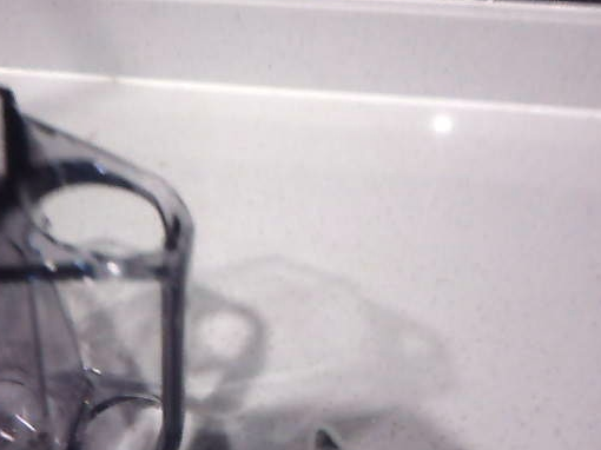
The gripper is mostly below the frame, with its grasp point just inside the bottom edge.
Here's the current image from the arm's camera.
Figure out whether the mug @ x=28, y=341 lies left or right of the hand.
Left
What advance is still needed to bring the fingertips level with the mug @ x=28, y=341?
2.8 inches
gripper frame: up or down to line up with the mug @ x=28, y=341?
Down
